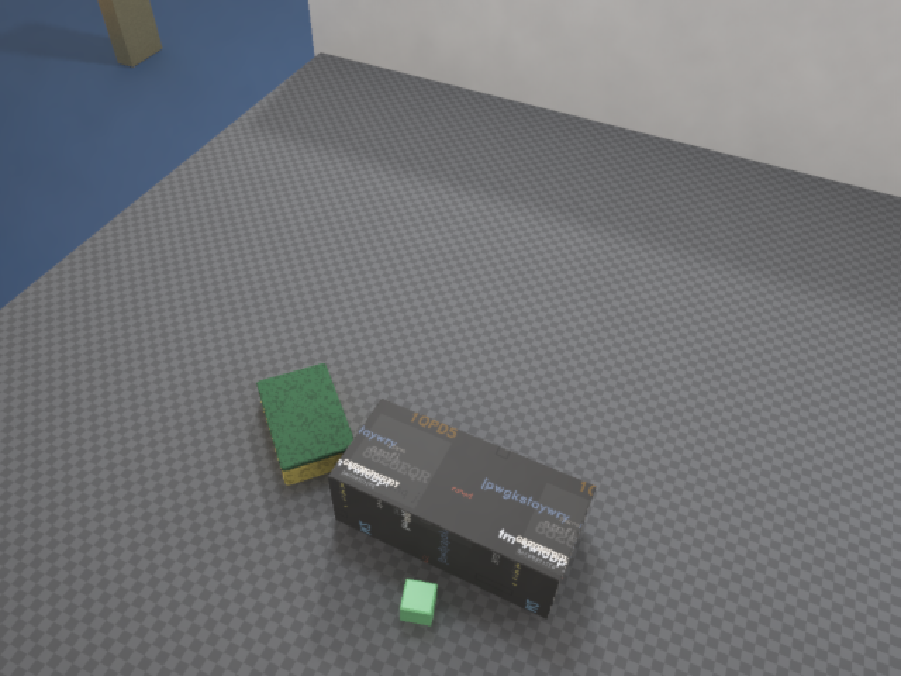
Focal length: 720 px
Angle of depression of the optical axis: 48 deg
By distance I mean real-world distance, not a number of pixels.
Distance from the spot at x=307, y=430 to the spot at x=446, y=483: 149 millimetres
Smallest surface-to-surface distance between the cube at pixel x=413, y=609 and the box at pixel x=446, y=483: 21 millimetres
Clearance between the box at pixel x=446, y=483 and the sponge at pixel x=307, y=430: 12 millimetres
